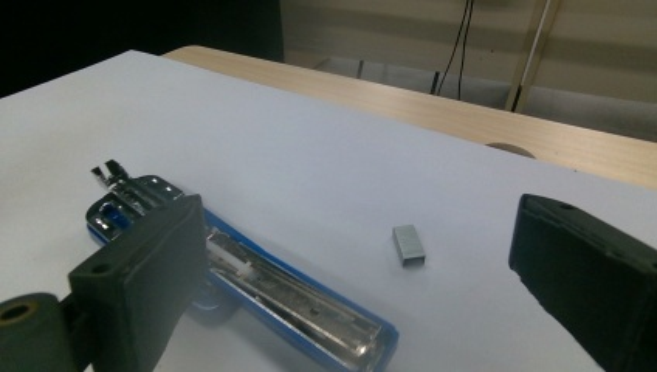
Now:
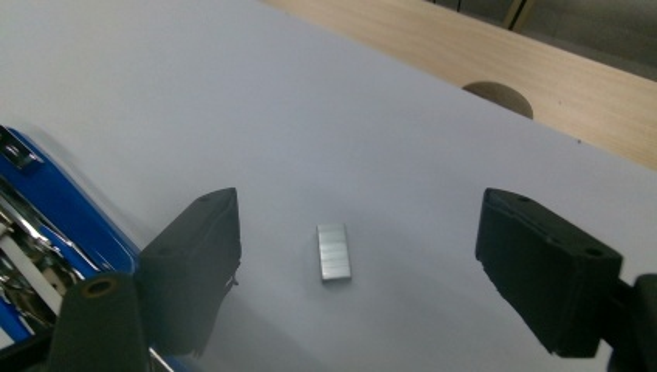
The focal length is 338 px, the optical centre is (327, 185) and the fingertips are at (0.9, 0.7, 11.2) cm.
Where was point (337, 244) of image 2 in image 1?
[410, 236]
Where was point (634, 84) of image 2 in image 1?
[611, 139]
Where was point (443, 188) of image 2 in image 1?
[481, 201]
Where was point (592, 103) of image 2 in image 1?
[581, 151]
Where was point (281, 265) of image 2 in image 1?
[369, 256]
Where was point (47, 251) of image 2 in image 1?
[220, 235]
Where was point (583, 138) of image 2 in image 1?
[577, 169]
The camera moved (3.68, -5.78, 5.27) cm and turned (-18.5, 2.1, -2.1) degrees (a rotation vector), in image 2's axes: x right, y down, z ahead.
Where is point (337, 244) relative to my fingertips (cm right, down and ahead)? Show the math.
Same point in image 1: (410, 236)
Lens distortion: small
With the camera's turn undone = (410, 236) rotated by (18.5, -2.1, 2.1) degrees = (397, 129)
Disparity in y = 129 − 244 = -115 px
Pixels from centre = 129 − 185 = -56 px
Depth = (focal length × move down − pixels from centre × move ahead) ÷ disparity = (338 × (-5.78) − (-56) × 5.27) ÷ (-115) = (-1953.64 − (-295.12)) ÷ (-115) = -1658.52 ÷ (-115) = 14.4 cm
Right of the camera = (x − centre x) × depth ÷ focal length = (337 − 327) × 14.4 ÷ 338 = 0.4 cm
Down from the camera = (y − centre y) × depth ÷ focal length = (244 − 185) × 14.4 ÷ 338 = 2.5 cm
From the fingertips = (right, down, depth) − fingertips = (0.4, 2.5, 14.4) − (0.9, 0.7, 11.2) = (-0.5, 1.8, 3.2) cm
Between the fingers? no
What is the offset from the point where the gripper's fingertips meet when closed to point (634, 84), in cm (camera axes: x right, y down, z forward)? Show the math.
Same point in image 1: (611, 139)
Lens distortion: small
With the camera's turn undone = (611, 139) rotated by (18.5, -2.1, 2.1) degrees = (620, 33)
Disparity in y = 33 − 84 = -51 px
Pixels from centre = 33 − 185 = -152 px
Depth = (focal length × move down − pixels from centre × move ahead) ÷ disparity = (338 × (-5.78) − (-152) × 5.27) ÷ (-51) = (-1953.64 − (-801.04)) ÷ (-51) = -1152.6 ÷ (-51) = 22.6 cm
Right of the camera ≈ 20.7 cm
Down from the camera ≈ -6.8 cm
From the fingertips = (right, down, depth) − fingertips = (20.7, -6.8, 22.6) − (0.9, 0.7, 11.2) = (19.8, -7.5, 11.4) cm
Between the fingers? no
